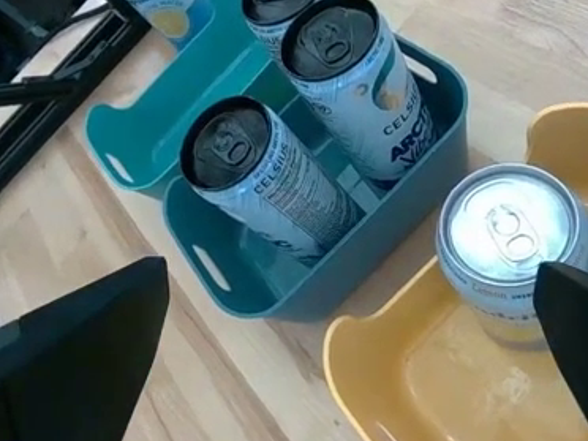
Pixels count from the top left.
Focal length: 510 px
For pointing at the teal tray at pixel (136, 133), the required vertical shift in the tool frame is down.
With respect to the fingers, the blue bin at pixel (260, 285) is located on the left.
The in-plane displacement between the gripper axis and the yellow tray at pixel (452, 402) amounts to 7.7 cm right and 16.9 cm down.
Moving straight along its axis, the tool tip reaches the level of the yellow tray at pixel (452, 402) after 14.2 cm.
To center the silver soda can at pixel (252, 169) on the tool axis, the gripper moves 3.6 cm left and 2.2 cm down.
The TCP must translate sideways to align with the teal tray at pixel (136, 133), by 17.7 cm left.
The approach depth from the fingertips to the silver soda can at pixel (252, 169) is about 13.4 cm.
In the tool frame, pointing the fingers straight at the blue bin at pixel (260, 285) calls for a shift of 4.5 cm left and 15.1 cm down.
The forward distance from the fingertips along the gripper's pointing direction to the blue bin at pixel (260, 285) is 24.2 cm.
